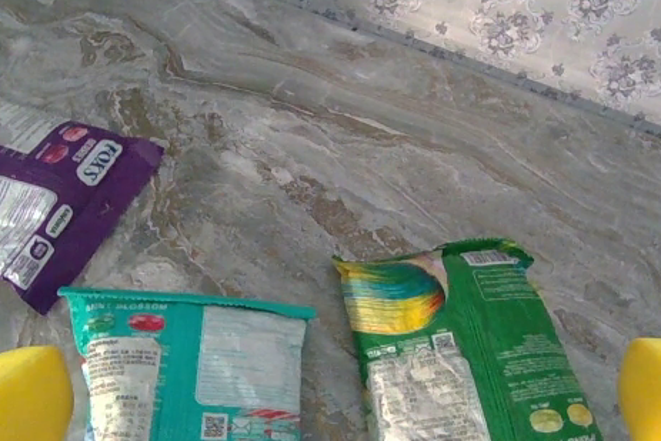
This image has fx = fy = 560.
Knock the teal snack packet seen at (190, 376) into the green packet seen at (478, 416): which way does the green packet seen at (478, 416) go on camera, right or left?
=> right
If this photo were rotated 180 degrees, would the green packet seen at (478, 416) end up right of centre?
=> no
